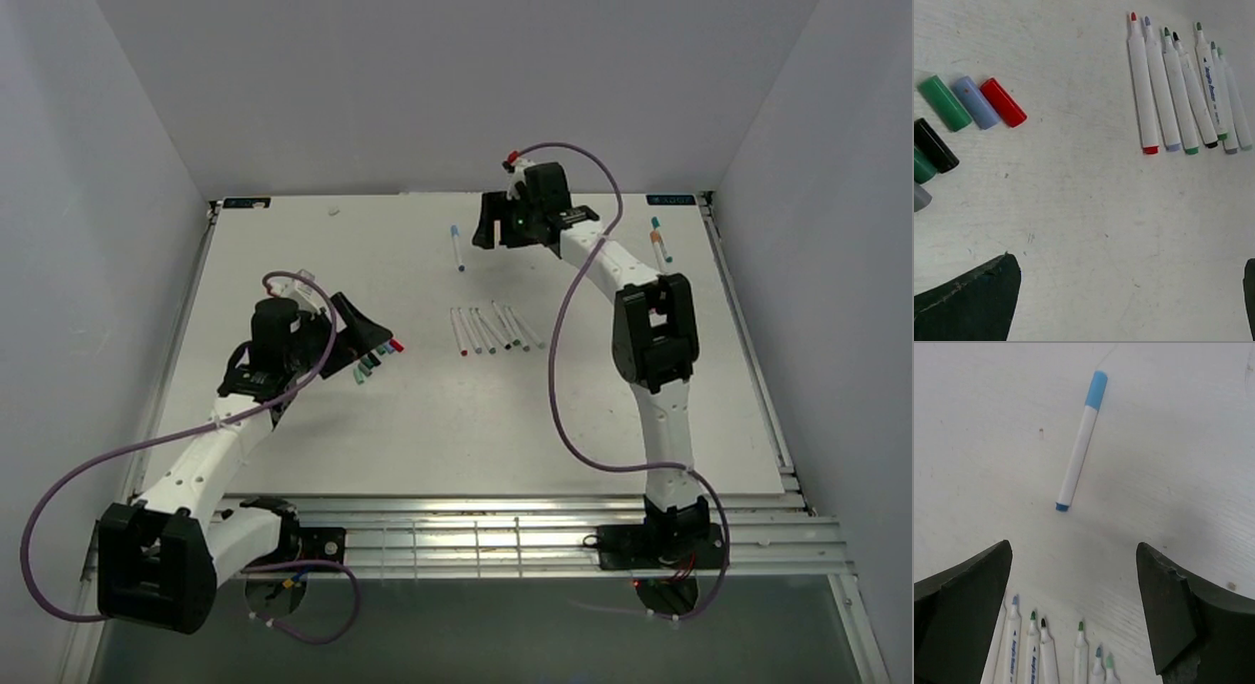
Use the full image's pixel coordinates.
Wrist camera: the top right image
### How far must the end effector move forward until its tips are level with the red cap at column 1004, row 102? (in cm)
roughly 13.1 cm

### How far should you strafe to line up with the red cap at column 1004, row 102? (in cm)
left: 8.1 cm

